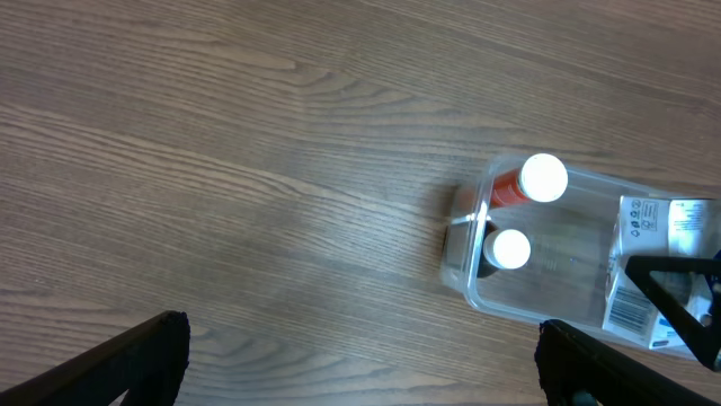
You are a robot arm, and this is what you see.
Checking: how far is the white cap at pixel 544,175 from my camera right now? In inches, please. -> Around 10in.
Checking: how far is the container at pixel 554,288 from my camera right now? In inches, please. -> Around 16in.
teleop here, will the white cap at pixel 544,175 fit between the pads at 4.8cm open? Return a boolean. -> true
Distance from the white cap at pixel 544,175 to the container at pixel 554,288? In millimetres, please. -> Just about 198mm.
